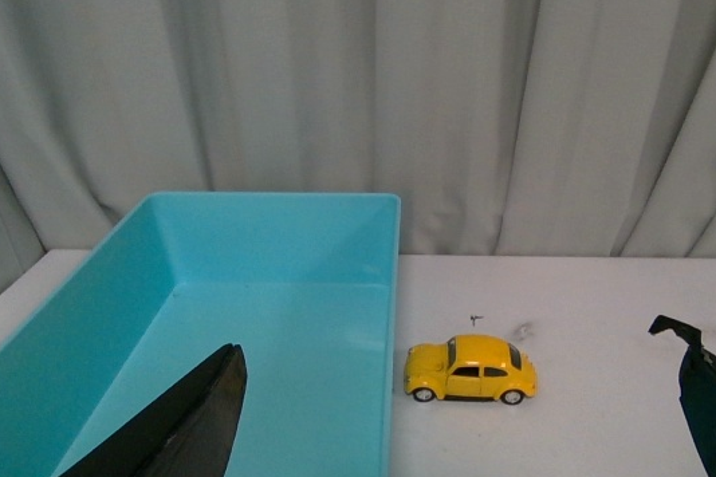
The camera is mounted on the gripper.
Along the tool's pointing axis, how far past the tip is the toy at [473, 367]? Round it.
Looks like 23 cm.
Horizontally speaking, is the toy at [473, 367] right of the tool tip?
Yes.
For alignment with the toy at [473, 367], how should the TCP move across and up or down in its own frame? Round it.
You'd move 5 cm right and 23 cm down.
